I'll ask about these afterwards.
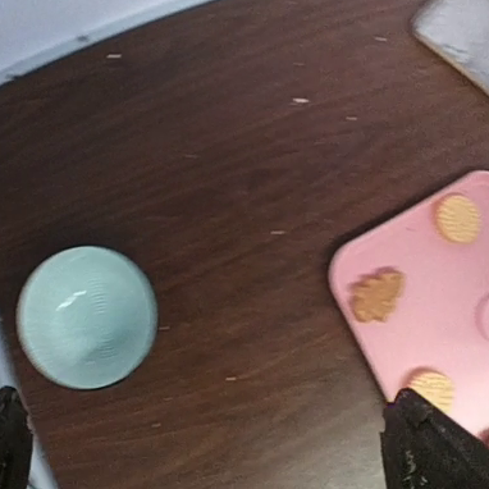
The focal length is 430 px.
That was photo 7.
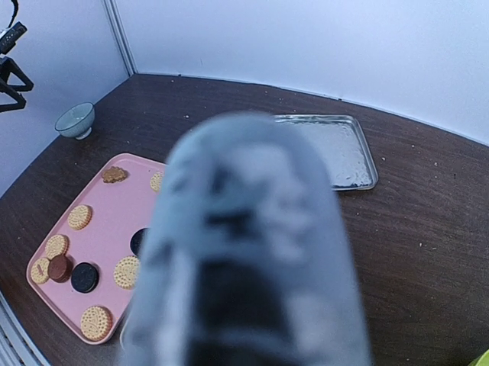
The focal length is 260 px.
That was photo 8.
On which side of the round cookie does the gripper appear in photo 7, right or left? left
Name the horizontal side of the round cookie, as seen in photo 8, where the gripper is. right
